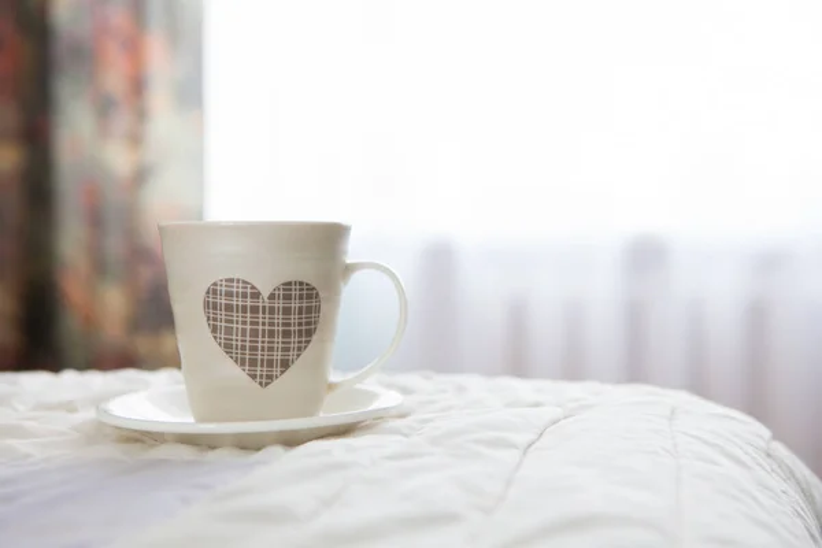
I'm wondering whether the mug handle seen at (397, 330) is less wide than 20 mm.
No.
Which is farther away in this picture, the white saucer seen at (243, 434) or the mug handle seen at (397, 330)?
The mug handle.
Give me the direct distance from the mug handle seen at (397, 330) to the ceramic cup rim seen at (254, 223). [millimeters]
107 mm.
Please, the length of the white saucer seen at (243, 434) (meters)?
0.140 m.
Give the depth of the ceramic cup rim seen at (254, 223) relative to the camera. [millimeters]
663 mm.
